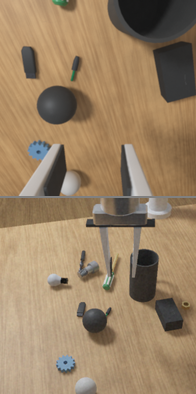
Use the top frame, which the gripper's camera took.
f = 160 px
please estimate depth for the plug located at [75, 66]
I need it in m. 0.238 metres.
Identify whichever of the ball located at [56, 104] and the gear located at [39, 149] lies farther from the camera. The gear.
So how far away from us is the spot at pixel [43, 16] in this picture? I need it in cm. 22.0 centimetres.
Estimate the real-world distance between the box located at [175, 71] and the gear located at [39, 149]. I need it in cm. 26.2 centimetres.
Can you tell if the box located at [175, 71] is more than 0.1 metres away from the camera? Yes.
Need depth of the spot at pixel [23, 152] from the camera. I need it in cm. 31.7 centimetres.
